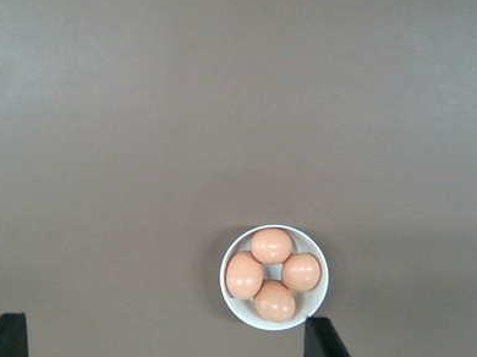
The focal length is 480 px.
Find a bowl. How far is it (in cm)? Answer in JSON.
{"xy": [308, 302], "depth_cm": 52.2}
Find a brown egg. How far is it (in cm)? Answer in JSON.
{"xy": [275, 305], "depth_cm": 50.8}
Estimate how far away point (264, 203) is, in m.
0.560
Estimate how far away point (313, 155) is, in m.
0.555
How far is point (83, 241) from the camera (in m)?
0.571
